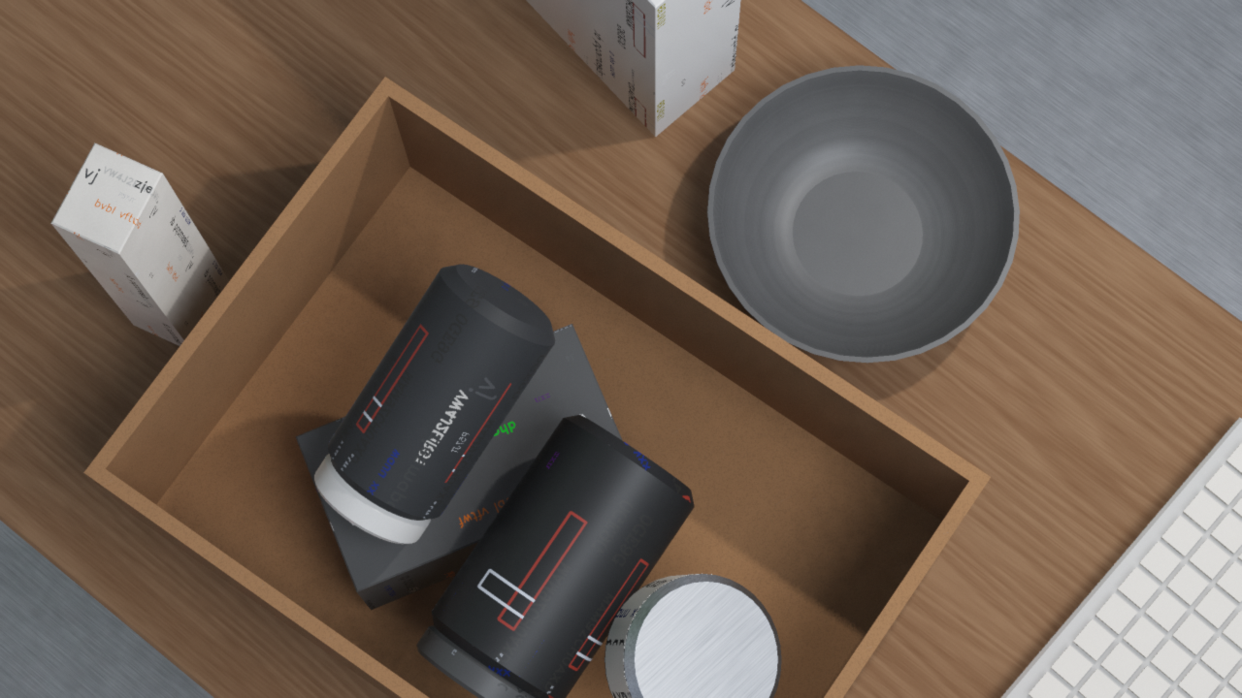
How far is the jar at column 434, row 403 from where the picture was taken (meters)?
1.20 m
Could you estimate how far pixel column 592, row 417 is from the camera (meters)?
1.29 m
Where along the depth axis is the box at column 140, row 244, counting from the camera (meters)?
1.21 m
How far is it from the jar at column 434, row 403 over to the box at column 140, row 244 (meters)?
0.17 m
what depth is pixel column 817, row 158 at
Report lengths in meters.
1.39 m
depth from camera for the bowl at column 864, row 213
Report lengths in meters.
1.39 m
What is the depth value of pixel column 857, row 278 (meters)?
1.38 m
